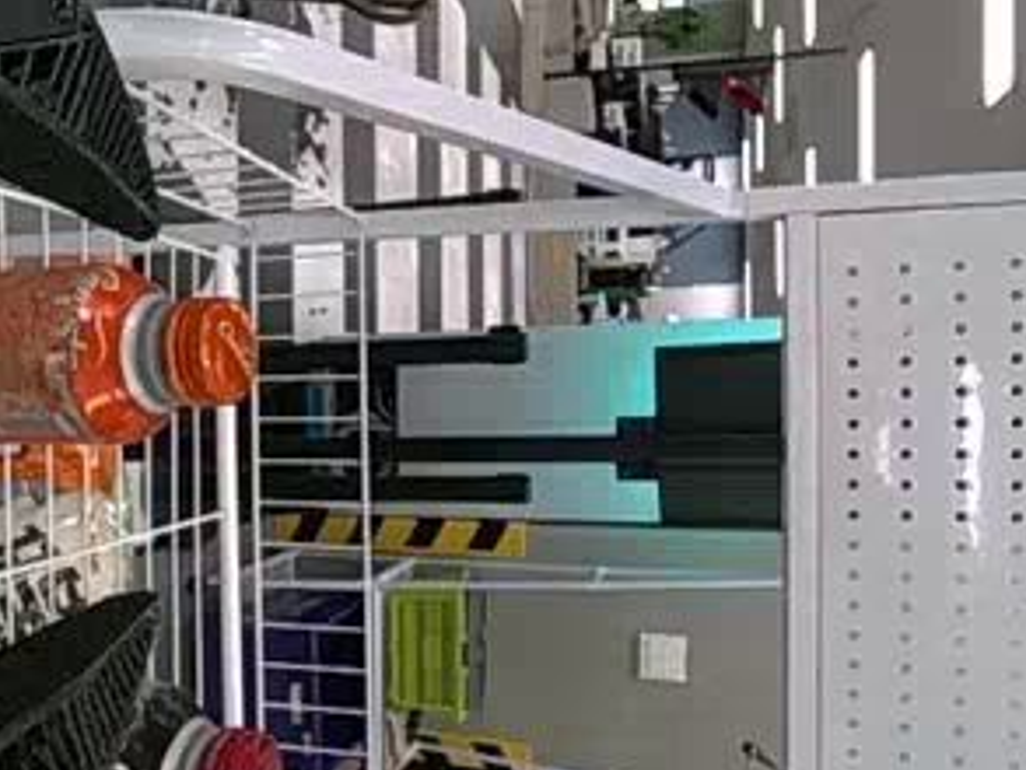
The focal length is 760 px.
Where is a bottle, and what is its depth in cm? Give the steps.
Position in the image: (54, 355)
Edges: (63, 267), (63, 442)
Apparent span = 442 - 267 = 175 px
Actual span: about 6.1 cm
Distance from the camera = focal length * actual span / apparent span = 760 * 6.1 / 175 = 26.5 cm
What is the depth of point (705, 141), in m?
8.33
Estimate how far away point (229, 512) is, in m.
0.49
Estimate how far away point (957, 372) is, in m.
0.38
